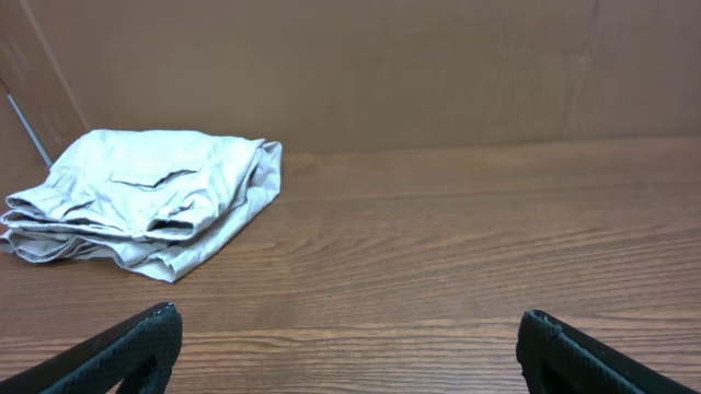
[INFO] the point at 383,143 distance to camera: 61 centimeters.
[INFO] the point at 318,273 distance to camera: 36 centimeters.
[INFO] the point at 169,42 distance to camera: 52 centimeters.
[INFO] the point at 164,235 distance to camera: 35 centimeters.
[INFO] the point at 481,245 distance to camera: 38 centimeters.
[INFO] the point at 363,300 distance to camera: 32 centimeters.
